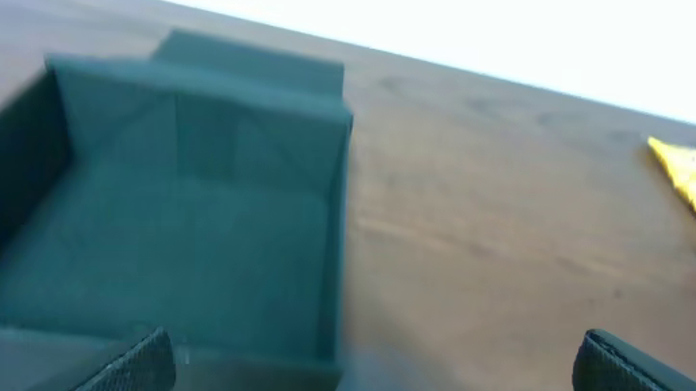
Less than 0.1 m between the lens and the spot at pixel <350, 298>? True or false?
false
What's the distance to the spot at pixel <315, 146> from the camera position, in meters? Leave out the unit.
0.322
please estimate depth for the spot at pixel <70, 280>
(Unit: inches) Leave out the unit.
10.5
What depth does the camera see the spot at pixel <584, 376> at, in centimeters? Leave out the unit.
8.9
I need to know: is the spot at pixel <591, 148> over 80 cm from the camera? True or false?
false
